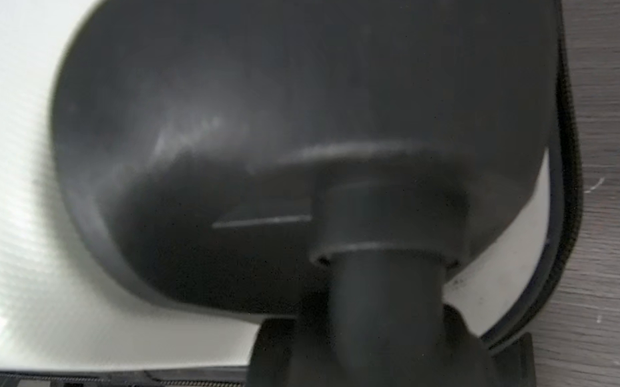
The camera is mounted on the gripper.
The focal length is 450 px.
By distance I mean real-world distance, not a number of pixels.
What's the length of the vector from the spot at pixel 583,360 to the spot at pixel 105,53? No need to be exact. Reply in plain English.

The spot at pixel 583,360 and the spot at pixel 105,53 sit about 25 cm from each other.

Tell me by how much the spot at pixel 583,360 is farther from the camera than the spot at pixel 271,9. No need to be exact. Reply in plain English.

How much farther the spot at pixel 583,360 is than the spot at pixel 271,9 from the camera: 15 cm.

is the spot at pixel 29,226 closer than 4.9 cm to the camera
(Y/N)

N

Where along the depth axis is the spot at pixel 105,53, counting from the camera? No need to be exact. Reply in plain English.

From the lens, the spot at pixel 105,53 is about 7 cm away.

